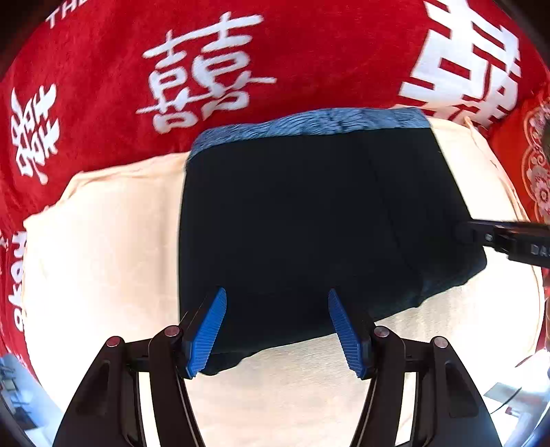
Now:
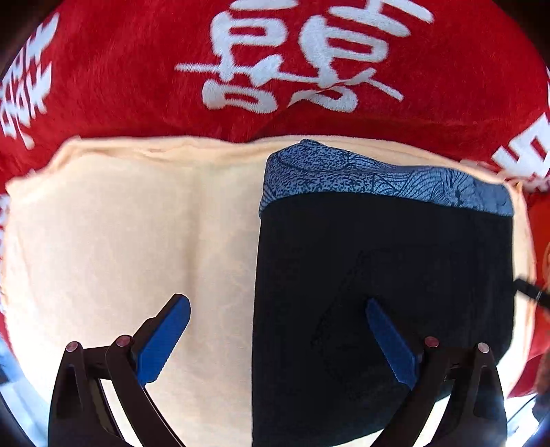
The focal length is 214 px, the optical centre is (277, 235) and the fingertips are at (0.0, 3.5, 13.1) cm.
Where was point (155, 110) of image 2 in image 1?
[131, 143]
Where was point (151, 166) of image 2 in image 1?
[134, 183]
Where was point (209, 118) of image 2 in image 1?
[164, 140]
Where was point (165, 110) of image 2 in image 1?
[137, 141]
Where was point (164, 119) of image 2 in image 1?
[137, 148]
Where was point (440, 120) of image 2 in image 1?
[318, 82]
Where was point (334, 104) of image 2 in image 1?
[235, 105]
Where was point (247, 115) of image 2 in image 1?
[184, 131]
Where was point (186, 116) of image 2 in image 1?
[150, 141]
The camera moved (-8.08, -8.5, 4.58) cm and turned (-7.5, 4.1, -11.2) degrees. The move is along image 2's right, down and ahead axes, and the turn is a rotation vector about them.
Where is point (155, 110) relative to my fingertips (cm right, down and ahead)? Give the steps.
Match in image 1: (131, 143)
Lens distortion: too large to triangulate
Depth by eye: about 15.2 cm
Right of the camera: about -11.5 cm
Down from the camera: about -11.7 cm
From the fingertips = (right, down, depth) - fingertips = (-11.5, -11.7, 15.2) - (0.0, 3.5, 13.1) = (-11.5, -15.2, 2.1) cm
Is that point where the fingertips would close? no
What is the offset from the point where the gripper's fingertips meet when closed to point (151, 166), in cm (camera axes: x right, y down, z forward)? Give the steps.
Match in image 1: (134, 183)
Lens distortion: too large to triangulate
Depth by eye: about 18.7 cm
Right of the camera: about -13.1 cm
Down from the camera: about -7.1 cm
From the fingertips = (right, down, depth) - fingertips = (-13.1, -7.1, 18.7) - (0.0, 3.5, 13.1) = (-13.1, -10.6, 5.6) cm
Is that point where the fingertips would close? no
